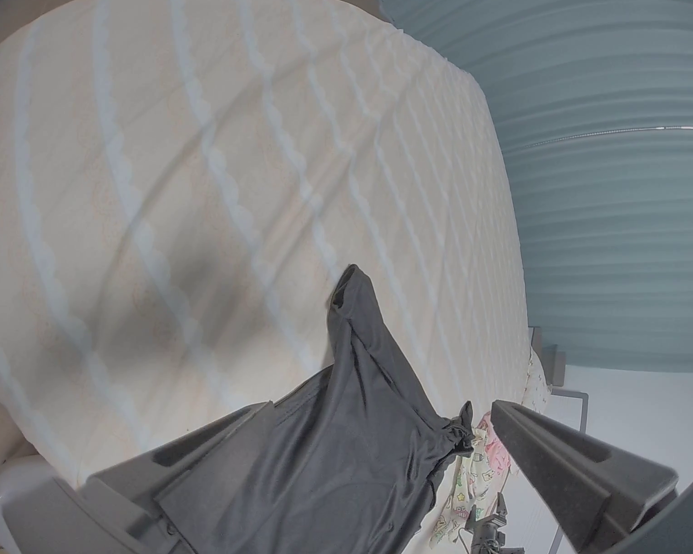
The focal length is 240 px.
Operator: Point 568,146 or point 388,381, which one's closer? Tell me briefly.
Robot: Looks like point 388,381.
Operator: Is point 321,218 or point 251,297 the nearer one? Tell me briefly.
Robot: Should be point 251,297.
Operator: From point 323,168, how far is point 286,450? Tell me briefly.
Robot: Around 28.6 cm.
